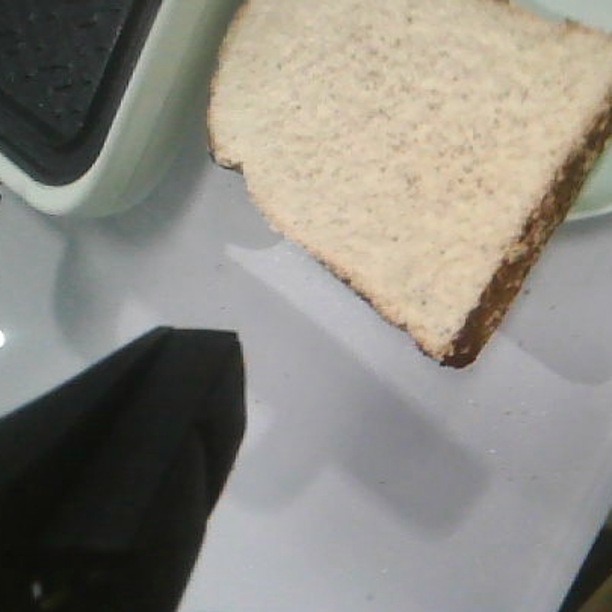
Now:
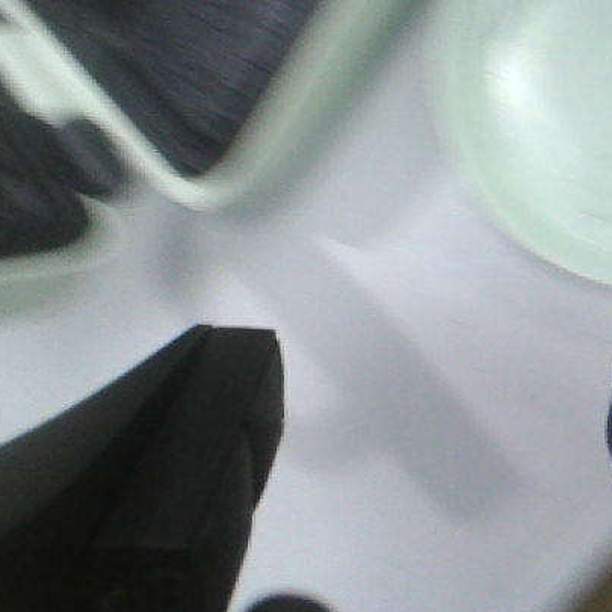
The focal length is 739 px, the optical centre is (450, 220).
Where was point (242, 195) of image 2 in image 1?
[117, 201]
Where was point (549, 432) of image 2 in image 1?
[483, 403]
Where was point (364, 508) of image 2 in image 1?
[299, 533]
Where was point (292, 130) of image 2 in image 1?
[162, 120]
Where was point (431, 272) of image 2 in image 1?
hidden
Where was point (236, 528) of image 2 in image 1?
on the gripper
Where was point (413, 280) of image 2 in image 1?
hidden
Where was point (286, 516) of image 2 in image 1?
[215, 561]
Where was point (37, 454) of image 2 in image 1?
on the gripper
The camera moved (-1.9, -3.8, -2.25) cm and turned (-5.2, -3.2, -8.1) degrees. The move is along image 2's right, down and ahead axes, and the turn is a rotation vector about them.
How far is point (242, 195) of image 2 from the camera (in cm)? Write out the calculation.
Match in image 1: (117, 201)
Lens distortion: small
Without the rotation = (117, 201) rotated by (5.2, 3.2, 8.1) degrees = (173, 92)
Disparity in y = 92 − 195 = -103 px
Pixels from centre = 92 − 220 = -128 px
Depth = (focal length × move down − pixels from centre × move ahead) / disparity = (739 × (-3.8) − (-128) × (-2.25)) / (-103) = (-2808.2 − 288) / (-103) = -3096.2 / (-103) = 30.1 cm
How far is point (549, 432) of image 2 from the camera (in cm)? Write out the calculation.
Match in image 1: (483, 403)
Lens distortion: small
Without the rotation = (483, 403) rotated by (5.2, 3.2, 8.1) degrees = (502, 339)
Disparity in y = 339 − 432 = -93 px
Pixels from centre = 339 − 220 = 119 px
Depth = (focal length × move down − pixels from centre × move ahead) / disparity = (739 × (-3.8) − 119 × (-2.25)) / (-93) = (-2808.2 − (-267.75)) / (-93) = -2540.45 / (-93) = 27.3 cm
